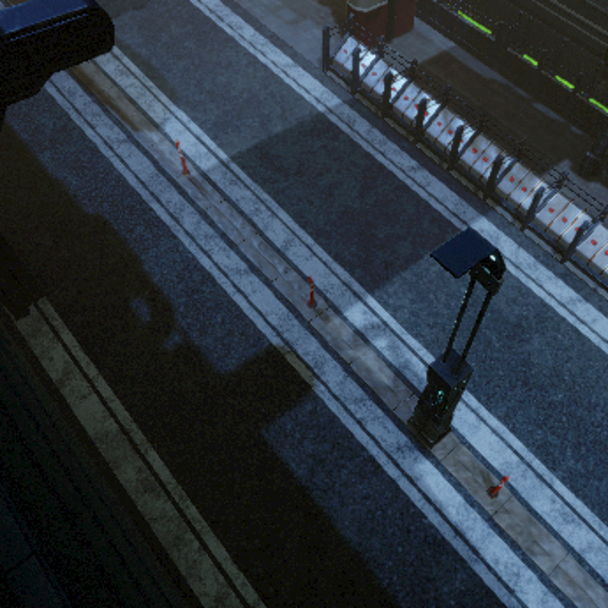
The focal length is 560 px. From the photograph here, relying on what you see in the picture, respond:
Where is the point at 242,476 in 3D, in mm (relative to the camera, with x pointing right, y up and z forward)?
(-1014, -2969, 9731)

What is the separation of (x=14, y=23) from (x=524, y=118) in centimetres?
1161

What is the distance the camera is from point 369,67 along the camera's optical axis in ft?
49.1

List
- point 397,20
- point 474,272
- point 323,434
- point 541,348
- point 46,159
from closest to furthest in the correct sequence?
1. point 474,272
2. point 323,434
3. point 541,348
4. point 46,159
5. point 397,20

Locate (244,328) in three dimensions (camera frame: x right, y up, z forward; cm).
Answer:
(-113, -51, 1137)

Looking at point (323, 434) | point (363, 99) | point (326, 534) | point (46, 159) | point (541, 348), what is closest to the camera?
point (326, 534)

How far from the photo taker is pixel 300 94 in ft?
50.3

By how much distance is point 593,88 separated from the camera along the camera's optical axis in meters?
14.5

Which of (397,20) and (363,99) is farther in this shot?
(397,20)

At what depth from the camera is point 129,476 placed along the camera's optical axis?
32.3 feet

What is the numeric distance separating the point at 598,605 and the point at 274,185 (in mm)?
10613

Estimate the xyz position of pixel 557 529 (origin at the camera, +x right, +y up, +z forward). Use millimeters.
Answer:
(4295, -3834, 8899)

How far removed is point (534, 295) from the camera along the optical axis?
11.5 m

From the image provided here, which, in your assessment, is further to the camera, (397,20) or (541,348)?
(397,20)

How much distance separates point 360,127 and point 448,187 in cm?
290

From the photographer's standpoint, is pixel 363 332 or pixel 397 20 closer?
pixel 363 332

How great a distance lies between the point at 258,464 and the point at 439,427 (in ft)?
10.5

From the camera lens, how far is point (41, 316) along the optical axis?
462 inches

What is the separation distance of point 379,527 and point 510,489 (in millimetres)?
2394

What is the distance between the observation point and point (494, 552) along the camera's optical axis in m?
8.75

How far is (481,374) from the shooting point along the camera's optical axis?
10544 millimetres

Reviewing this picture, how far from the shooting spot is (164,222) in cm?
1298

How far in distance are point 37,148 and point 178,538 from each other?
389 inches
